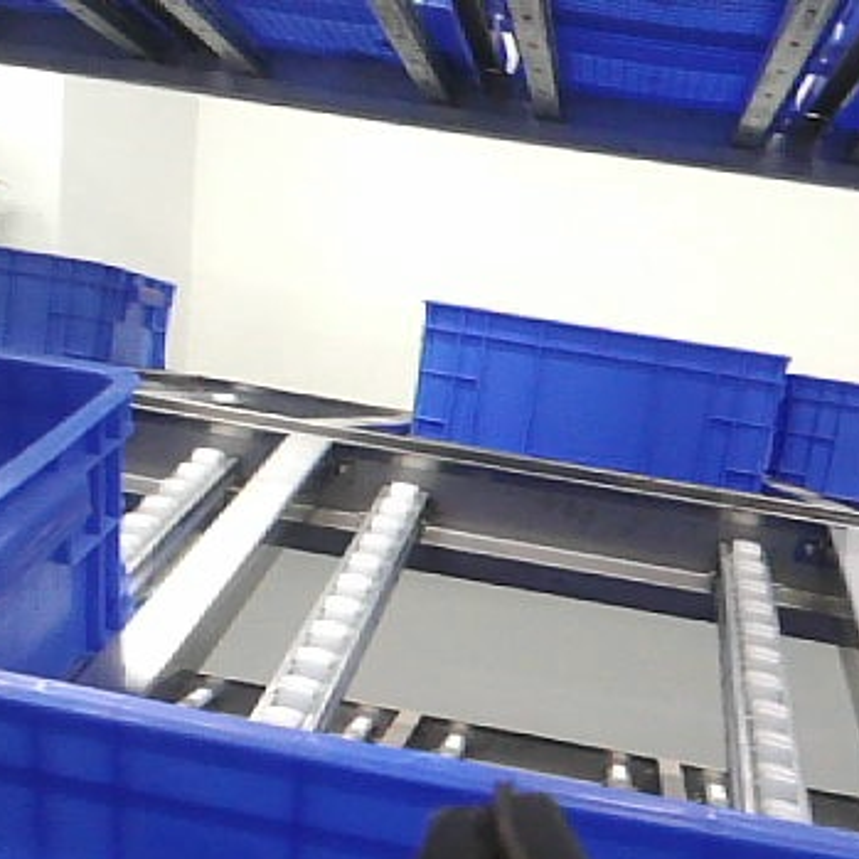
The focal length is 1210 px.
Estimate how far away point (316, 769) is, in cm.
40.6
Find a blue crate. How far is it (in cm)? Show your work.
Pixel: (510, 382)
Opposite edges: (422, 371), (773, 424)
Span in pixels = √((773 − 422)² + (424 − 371)²) = 355 px
True span ≈ 41.2 cm
Depth = focal length × true span / span in pixels = 1210 × 41.2 / 355 = 140.4 cm
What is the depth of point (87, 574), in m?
0.699
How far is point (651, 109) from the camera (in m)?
1.884
